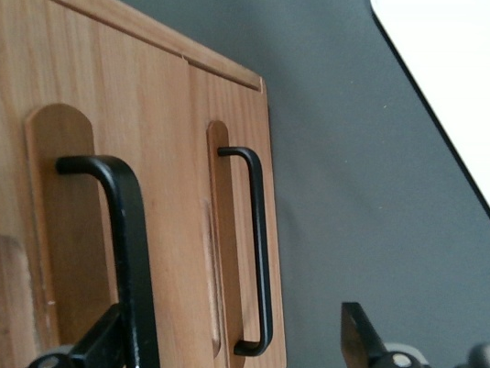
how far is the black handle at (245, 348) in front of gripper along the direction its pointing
Counting only the direction the gripper points, the black handle at (245, 348) is ahead of the jaw tips by 12.3 centimeters.
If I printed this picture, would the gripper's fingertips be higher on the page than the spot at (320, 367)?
Yes.
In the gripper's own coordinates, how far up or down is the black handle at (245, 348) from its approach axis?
For the arm to point straight at the black handle at (245, 348), its up/down shift in the tool frame is 9.5 centimeters down.
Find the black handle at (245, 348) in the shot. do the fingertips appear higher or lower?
The fingertips are higher in the shot.
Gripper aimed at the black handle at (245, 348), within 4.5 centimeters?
no
